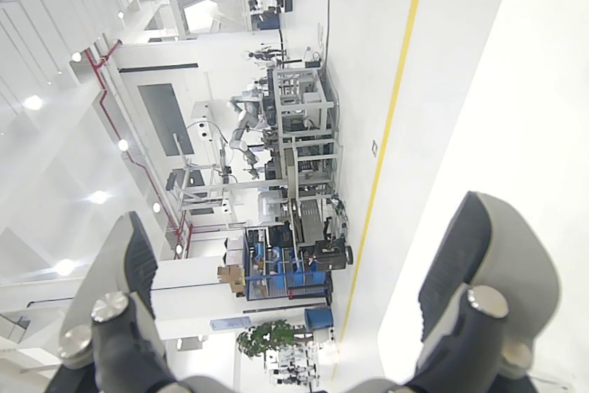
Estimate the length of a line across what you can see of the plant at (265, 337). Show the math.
Real size ≈ 115.2 cm
Edges: (238, 347), (293, 328)
Size in pixels = √((293 − 238)² + (347 − 328)²) = 58 px
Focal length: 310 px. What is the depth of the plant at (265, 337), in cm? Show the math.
Distance = focal length × real size ÷ size in pixels = 310 × 115.2 ÷ 58 = 615.7 cm
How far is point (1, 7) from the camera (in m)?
2.880
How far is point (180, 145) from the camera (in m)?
6.702
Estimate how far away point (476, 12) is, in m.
1.333
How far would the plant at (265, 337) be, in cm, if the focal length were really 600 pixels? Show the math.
Distance = focal length × real size ÷ size in pixels = 600 × 115.2 ÷ 58 = 1191.7 cm
